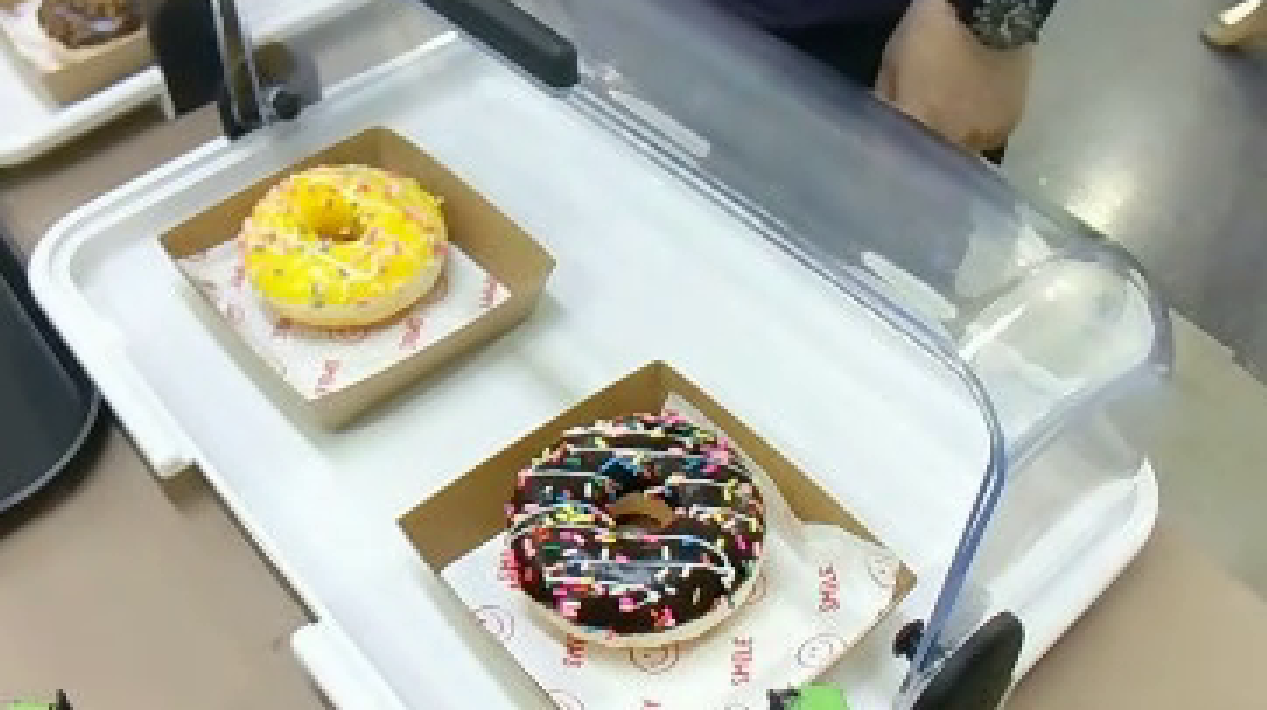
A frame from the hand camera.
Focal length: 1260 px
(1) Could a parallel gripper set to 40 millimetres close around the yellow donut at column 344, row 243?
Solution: nope
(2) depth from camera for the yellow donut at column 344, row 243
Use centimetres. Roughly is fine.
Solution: 58 centimetres
